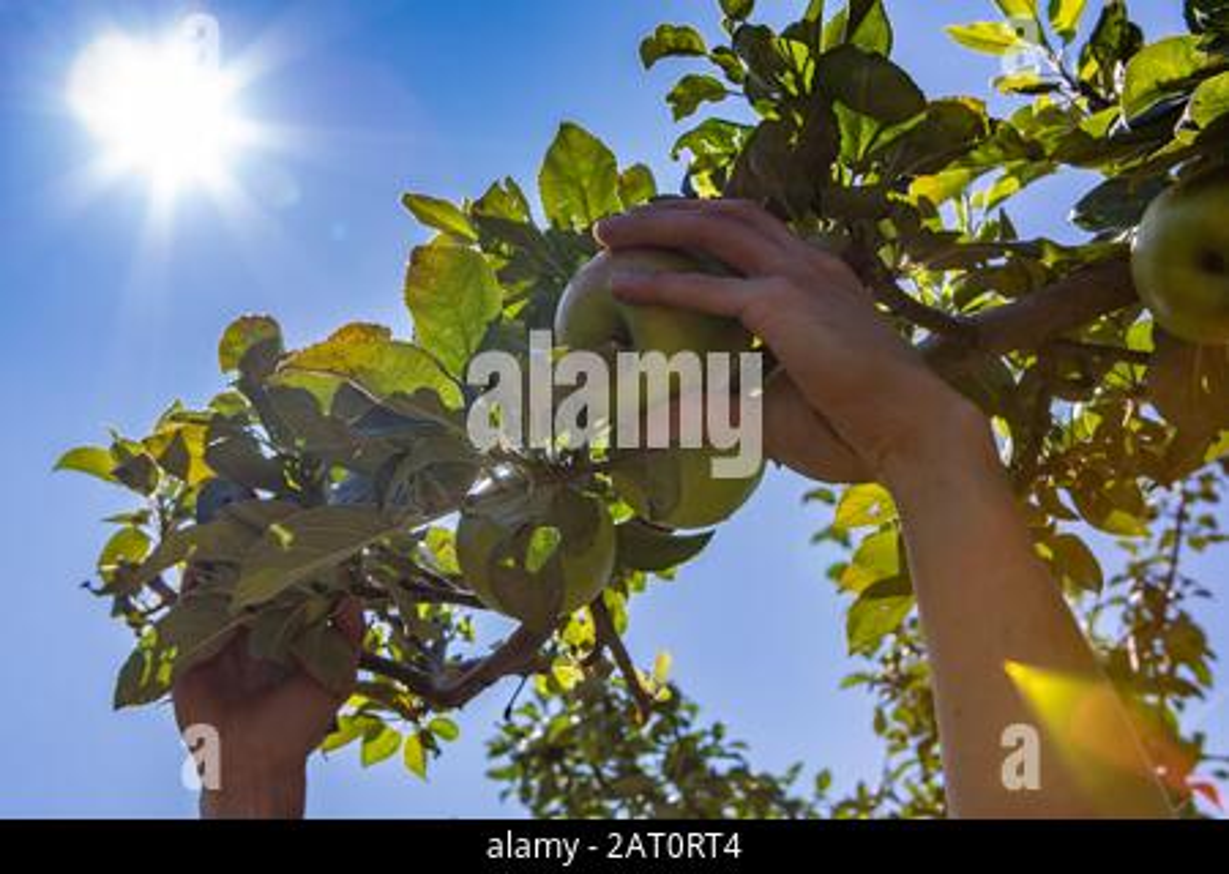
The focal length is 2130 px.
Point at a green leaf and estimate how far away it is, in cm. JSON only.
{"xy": [375, 364], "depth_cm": 82.4}
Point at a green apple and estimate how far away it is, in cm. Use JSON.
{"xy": [640, 323], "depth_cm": 81.5}
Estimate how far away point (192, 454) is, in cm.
98.0
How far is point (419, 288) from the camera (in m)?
0.835
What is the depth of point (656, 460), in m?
0.822
